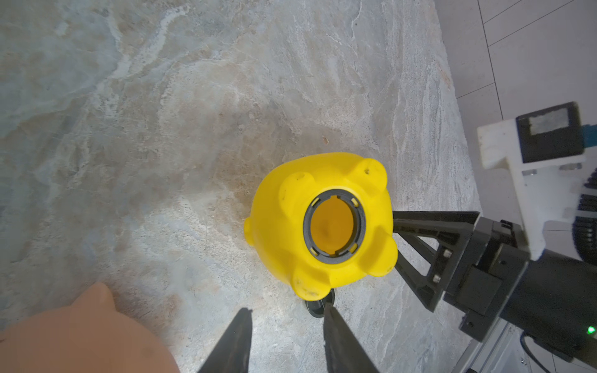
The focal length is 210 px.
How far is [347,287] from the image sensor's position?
0.25 meters

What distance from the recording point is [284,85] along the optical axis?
0.22 m

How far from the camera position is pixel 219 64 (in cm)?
19.3

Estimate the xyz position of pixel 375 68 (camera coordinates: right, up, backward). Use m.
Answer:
(0.121, 0.168, -0.294)

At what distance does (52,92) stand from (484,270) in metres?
0.32

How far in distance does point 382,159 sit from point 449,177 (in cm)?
17.8

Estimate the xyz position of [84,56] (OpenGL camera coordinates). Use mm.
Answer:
(-147, 95, -150)

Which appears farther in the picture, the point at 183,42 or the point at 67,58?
the point at 183,42

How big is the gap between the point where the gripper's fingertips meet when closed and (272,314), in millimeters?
124

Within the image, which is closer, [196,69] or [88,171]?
[88,171]

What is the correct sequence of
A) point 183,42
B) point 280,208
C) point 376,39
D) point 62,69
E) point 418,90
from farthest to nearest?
point 418,90
point 376,39
point 183,42
point 62,69
point 280,208

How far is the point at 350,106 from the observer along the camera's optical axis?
0.27m

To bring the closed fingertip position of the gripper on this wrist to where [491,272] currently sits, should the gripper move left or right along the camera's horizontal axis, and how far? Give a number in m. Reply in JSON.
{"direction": "right", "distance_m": 0.134}

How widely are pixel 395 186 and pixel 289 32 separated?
0.23 m

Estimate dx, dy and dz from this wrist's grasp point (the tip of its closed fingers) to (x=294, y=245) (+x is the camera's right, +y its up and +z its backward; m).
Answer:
(0.003, 0.024, -0.024)

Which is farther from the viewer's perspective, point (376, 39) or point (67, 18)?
point (376, 39)

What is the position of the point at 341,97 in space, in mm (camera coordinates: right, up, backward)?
(66, 115, -261)

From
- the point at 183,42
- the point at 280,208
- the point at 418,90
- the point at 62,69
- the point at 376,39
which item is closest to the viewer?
the point at 280,208

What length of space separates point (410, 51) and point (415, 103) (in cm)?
7.9

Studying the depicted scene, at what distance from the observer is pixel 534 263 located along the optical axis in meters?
0.14

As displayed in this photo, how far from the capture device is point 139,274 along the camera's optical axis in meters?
0.16

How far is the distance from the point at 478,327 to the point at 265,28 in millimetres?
301

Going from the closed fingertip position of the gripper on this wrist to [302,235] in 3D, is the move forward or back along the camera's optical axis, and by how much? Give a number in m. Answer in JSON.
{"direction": "forward", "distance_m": 0.024}

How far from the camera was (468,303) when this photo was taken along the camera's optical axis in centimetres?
14.4

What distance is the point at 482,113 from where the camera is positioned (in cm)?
41.0

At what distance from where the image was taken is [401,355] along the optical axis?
28.9cm

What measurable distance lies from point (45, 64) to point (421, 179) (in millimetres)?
425
